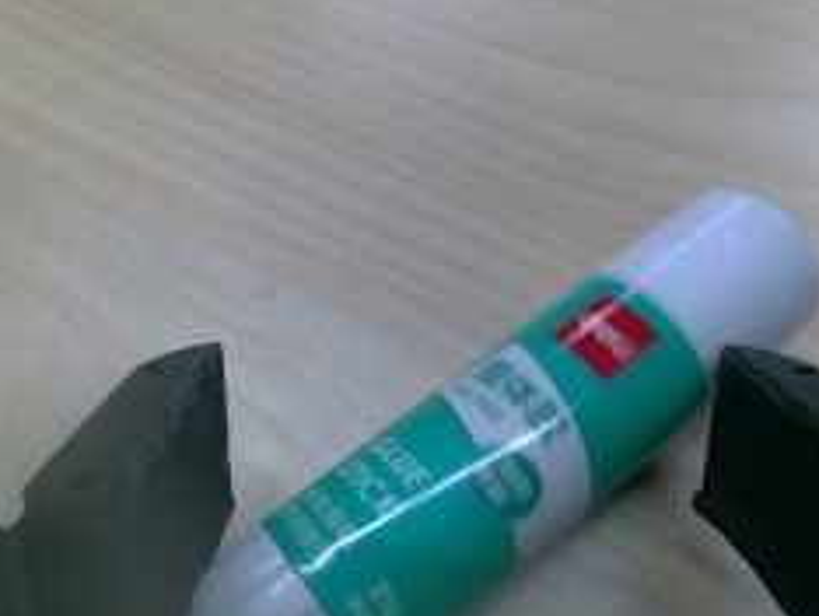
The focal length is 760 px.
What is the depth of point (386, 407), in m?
0.12
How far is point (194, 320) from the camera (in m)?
0.13
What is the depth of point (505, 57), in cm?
16.0
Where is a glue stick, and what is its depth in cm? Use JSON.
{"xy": [362, 568], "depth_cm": 9.2}
